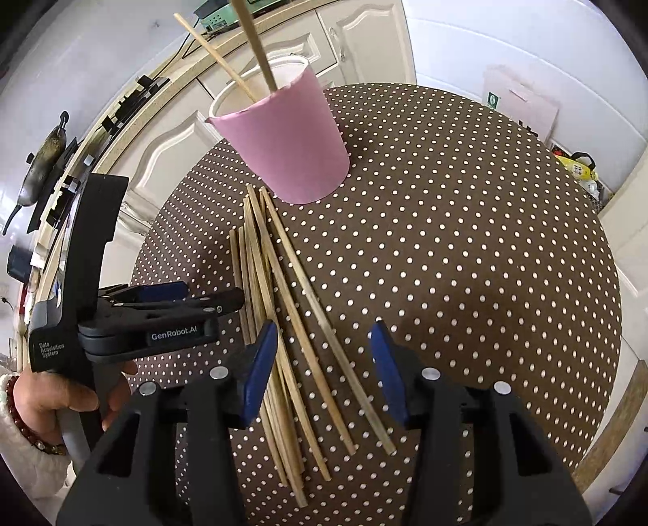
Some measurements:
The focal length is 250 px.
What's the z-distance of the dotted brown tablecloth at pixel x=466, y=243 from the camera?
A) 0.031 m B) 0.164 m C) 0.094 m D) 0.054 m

B)

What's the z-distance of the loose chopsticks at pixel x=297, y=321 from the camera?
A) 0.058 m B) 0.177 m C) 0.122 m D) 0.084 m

B)

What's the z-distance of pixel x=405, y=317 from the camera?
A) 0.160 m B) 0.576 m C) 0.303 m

A)

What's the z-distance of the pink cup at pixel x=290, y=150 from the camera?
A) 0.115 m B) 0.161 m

B)

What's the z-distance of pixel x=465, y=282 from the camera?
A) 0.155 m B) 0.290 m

A)

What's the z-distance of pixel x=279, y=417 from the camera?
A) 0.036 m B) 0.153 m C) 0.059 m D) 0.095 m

B)

